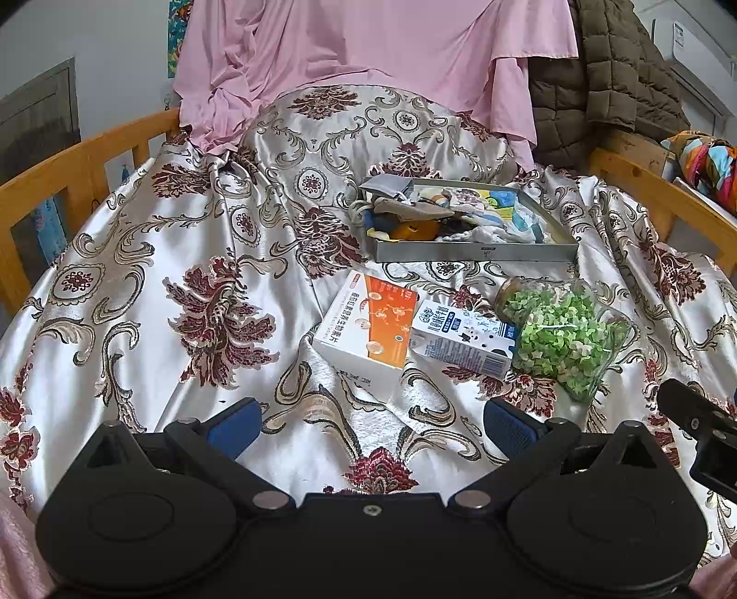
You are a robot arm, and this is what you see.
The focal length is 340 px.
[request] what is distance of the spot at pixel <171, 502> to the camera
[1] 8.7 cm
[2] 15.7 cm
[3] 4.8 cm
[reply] 3
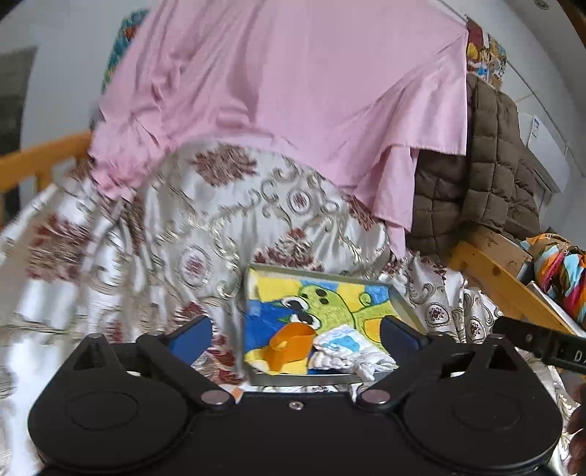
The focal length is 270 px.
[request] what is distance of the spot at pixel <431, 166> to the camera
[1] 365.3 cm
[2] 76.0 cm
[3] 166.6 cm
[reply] 2
